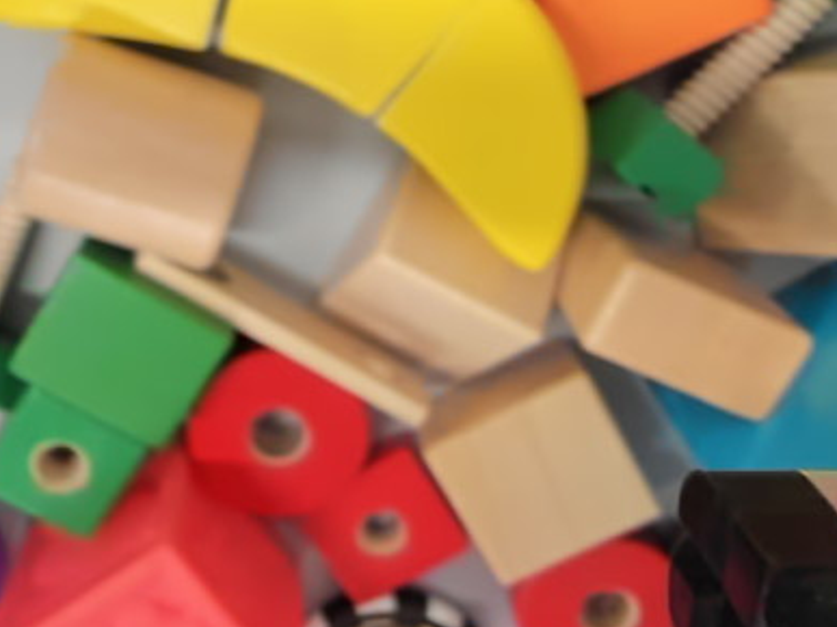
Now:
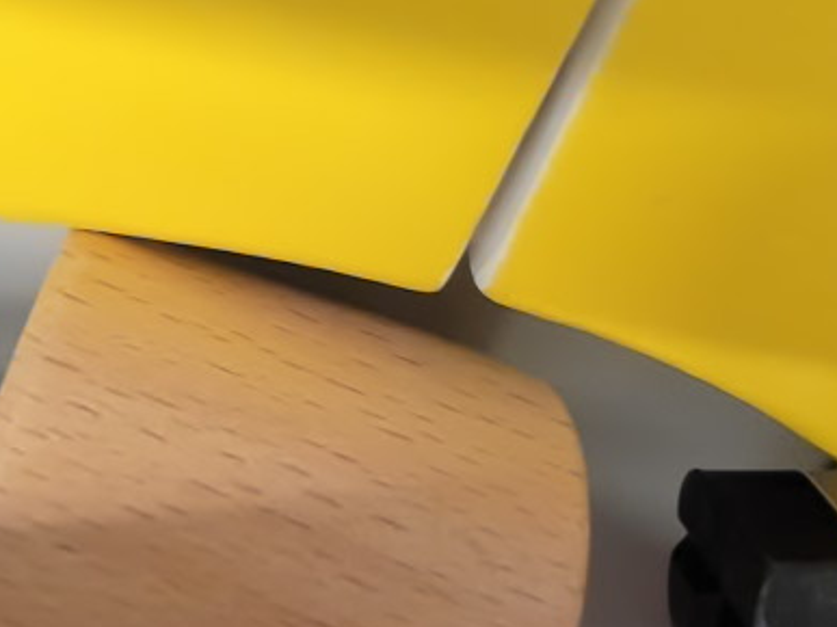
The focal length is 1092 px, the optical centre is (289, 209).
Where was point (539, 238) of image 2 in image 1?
[229, 29]
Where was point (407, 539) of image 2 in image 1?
[182, 131]
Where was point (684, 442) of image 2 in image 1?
[337, 144]
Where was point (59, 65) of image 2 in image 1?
out of view
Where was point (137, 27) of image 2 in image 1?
out of view
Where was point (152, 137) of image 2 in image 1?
out of view
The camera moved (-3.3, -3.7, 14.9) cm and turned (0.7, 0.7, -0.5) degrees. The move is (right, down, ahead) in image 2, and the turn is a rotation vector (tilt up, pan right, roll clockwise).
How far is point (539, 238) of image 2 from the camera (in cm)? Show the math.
In image 1: (229, 29)
Lens distortion: small
Corrected for the turn = (229, 29) rotated by (-0.7, -0.7, 0.5) degrees = (217, 42)
Shift in x = 217 − 539 = -322 px
Pixels from centre = 217 − 289 = -72 px
Depth = (focal length × move right − pixels from centre × move ahead) ÷ shift = (1092 × (-3.3) − (-72) × 14.9) ÷ (-322) = (-3603.6 − (-1072.8)) ÷ (-322) = -2530.8 ÷ (-322) = 7.9 cm
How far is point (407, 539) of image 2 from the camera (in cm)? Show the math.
In image 1: (182, 131)
Lens distortion: small
Corrected for the turn = (182, 131) rotated by (-0.7, -0.7, 0.5) degrees = (169, 143)
Shift in y = 143 − 539 = -396 px
Pixels from centre = 143 − 209 = -66 px
Depth = (focal length × move down − pixels from centre × move ahead) ÷ shift = (1092 × (-3.7) − (-66) × 14.9) ÷ (-396) = (-4040.4 − (-983.4)) ÷ (-396) = -3057 ÷ (-396) = 7.7 cm
